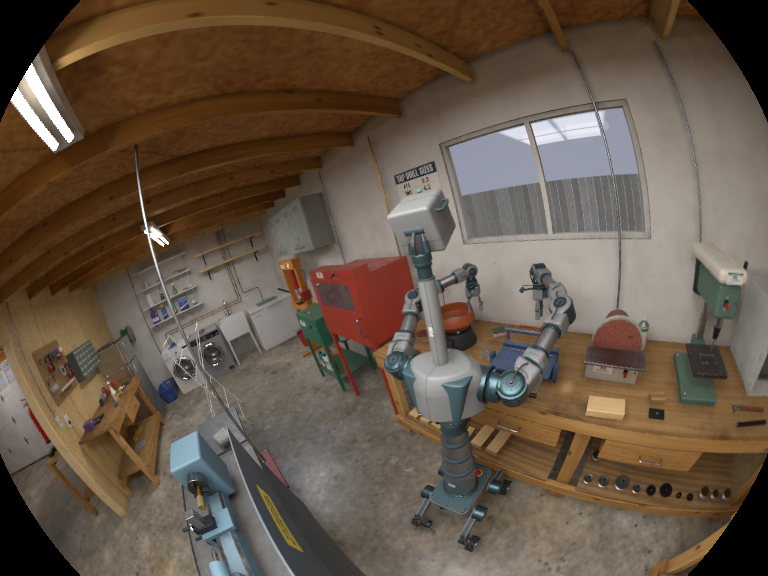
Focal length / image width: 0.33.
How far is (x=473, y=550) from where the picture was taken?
0.795 m

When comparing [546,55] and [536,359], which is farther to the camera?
[546,55]

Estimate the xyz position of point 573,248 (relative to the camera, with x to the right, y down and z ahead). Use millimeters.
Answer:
(1026, -214, 1086)

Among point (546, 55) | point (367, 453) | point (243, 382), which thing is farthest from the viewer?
point (243, 382)

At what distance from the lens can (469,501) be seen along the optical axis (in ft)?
2.968

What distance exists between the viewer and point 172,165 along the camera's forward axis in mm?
1077

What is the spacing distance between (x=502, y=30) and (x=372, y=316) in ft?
6.548

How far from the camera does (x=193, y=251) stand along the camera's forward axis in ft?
12.568

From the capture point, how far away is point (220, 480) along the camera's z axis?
71.6cm

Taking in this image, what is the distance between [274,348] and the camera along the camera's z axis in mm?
4466

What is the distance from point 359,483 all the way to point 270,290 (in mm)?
4316

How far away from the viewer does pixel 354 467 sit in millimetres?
1693

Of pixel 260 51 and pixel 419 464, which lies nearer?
pixel 260 51

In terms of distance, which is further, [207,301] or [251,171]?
[207,301]

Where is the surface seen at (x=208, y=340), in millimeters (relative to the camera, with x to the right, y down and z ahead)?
(-3086, 923, 3625)

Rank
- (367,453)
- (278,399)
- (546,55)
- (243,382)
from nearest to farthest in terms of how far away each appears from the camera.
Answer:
1. (546,55)
2. (367,453)
3. (278,399)
4. (243,382)

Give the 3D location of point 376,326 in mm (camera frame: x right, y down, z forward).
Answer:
(-56, 288, 1870)

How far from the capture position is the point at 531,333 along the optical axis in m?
1.064

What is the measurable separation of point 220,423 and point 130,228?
2.156 metres

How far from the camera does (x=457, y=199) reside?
5.068 feet

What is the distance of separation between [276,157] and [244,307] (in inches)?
140.62

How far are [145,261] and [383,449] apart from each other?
498.1 centimetres

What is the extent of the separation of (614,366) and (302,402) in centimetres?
297.8
